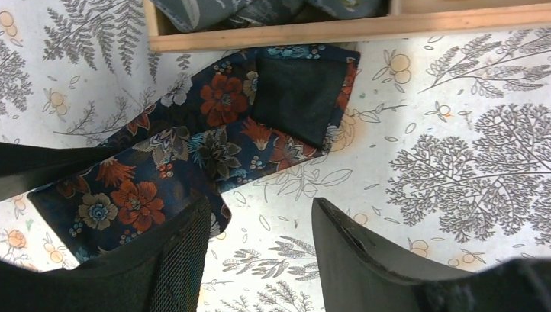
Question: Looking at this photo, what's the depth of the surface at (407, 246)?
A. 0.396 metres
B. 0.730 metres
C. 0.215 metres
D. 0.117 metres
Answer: C.

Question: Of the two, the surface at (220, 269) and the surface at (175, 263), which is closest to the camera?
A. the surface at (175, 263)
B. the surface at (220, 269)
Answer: A.

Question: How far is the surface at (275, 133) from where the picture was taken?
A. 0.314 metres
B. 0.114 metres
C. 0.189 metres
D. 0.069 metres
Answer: C.

